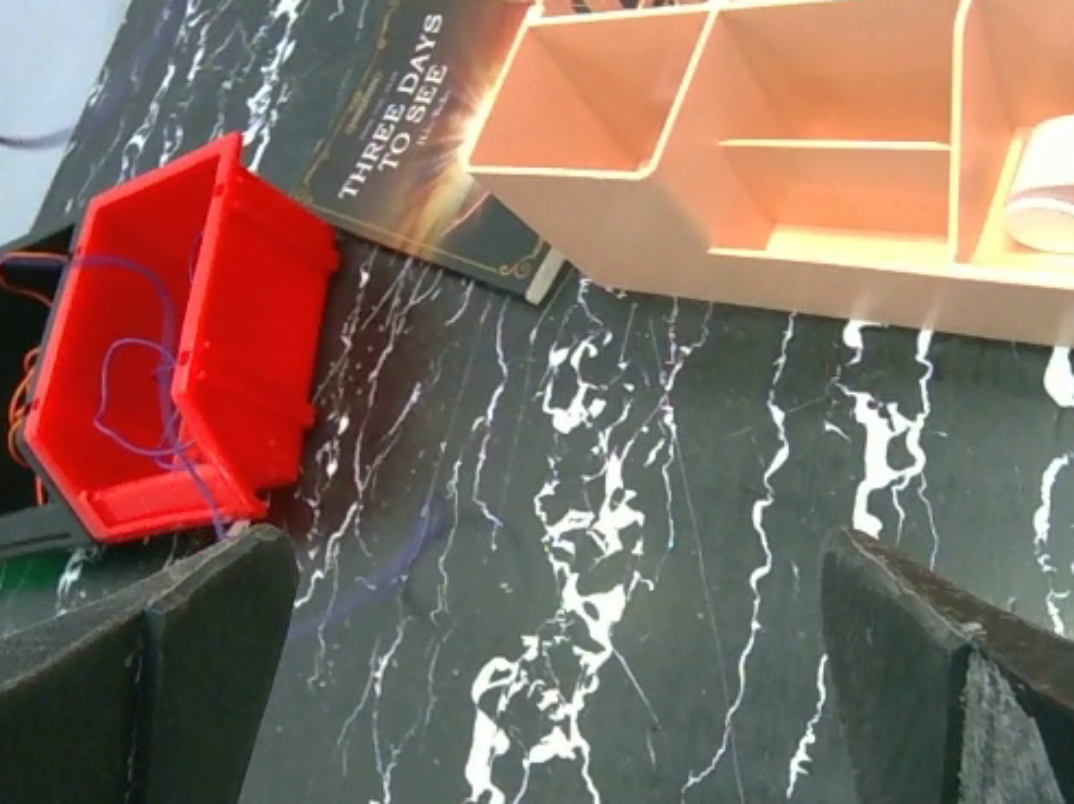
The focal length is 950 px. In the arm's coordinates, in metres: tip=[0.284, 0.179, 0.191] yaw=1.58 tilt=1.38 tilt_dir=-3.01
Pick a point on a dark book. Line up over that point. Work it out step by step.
Dark book: pixel (388, 188)
Going straight down, the gripper lands at: (883, 717)
Offset right in the picture: about -0.208 m
Offset up in the picture: about 0.287 m
Picture right, in the arm's axes = (cos(yaw), sin(yaw)) = (cos(1.58), sin(1.58)) = (-0.009, 1.000)
Picture up, in the arm's axes = (-sin(yaw), cos(yaw)) = (-1.000, -0.009)
Move = offset right * picture right + offset up * picture up = -0.208 * (-0.009, 1.000) + 0.287 * (-1.000, -0.009) = (-0.285, -0.211) m
Goal = tip + move = (0.284, 0.179) + (-0.285, -0.211) = (-0.001, -0.032) m
Distance to move = sqrt((-0.285)^2 + (-0.211)^2) = 0.355 m
Lined up already (within 0.02 m)? 0.355 >= 0.02, so no
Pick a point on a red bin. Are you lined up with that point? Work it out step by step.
Red bin: pixel (221, 288)
Going straight down, the gripper lands at: (883, 717)
Offset right in the picture: about -0.248 m
Offset up in the picture: about 0.204 m
Picture right, in the arm's axes = (cos(yaw), sin(yaw)) = (cos(1.58), sin(1.58)) = (-0.009, 1.000)
Picture up, in the arm's axes = (-sin(yaw), cos(yaw)) = (-1.000, -0.009)
Move = offset right * picture right + offset up * picture up = -0.248 * (-0.009, 1.000) + 0.204 * (-1.000, -0.009) = (-0.202, -0.250) m
Goal = tip + move = (0.284, 0.179) + (-0.202, -0.250) = (0.082, -0.071) m
Distance to move = sqrt((-0.202)^2 + (-0.250)^2) = 0.321 m
Lined up (within 0.02 m)? 0.321 >= 0.02, so no
